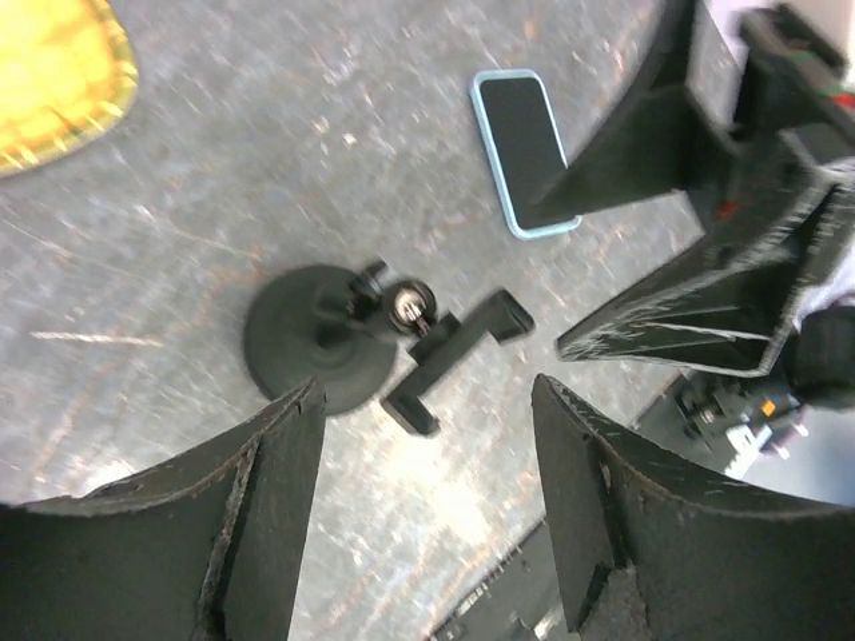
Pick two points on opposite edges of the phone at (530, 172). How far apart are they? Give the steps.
True size ≈ 15.7 cm
Edges: (501, 70), (548, 233)
Size in the image = sqrt((548 - 501)^2 + (233 - 70)^2) = 170 px
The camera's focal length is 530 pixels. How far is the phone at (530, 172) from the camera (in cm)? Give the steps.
Distance from the camera = focal length * true size / size in the image = 530 * 15.7 / 170 = 48.9 cm
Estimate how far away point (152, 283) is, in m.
0.348
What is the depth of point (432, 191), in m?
0.442
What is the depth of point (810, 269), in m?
0.161
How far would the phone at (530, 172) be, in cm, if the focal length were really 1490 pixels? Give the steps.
Distance from the camera = focal length * true size / size in the image = 1490 * 15.7 / 170 = 137.6 cm
